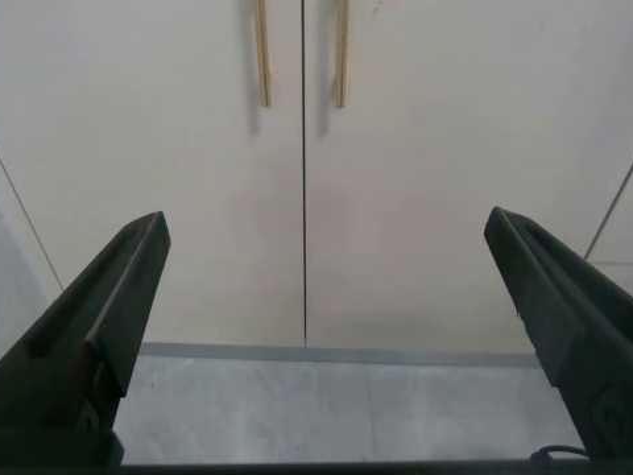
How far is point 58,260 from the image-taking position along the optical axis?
24.22 inches

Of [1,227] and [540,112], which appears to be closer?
[540,112]

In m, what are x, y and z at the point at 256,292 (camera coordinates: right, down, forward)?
(-0.091, 0.082, 0.651)

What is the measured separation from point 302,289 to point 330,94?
0.968 feet

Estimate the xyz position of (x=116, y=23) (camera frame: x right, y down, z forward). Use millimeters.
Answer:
(-198, -213, 422)

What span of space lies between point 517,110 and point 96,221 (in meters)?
0.533

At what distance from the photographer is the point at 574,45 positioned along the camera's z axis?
433 millimetres

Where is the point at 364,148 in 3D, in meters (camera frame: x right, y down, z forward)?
(0.055, -0.102, 0.503)

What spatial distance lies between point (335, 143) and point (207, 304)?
331 millimetres

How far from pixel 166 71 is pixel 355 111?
0.671 feet

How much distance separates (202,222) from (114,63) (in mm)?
213

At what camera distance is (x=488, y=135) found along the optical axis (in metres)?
0.491

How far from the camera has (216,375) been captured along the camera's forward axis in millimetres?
802

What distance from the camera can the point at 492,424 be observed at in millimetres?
749

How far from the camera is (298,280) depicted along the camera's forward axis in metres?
0.634

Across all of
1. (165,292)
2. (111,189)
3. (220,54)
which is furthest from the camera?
(165,292)

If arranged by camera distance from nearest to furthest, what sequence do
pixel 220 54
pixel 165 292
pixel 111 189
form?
pixel 220 54 → pixel 111 189 → pixel 165 292

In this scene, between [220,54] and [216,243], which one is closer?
[220,54]

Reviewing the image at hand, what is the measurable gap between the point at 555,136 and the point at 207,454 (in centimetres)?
68.2

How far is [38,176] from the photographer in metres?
0.529

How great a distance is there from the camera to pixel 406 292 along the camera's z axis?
0.646 meters

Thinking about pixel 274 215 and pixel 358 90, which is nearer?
pixel 358 90

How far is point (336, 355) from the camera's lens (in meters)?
0.812
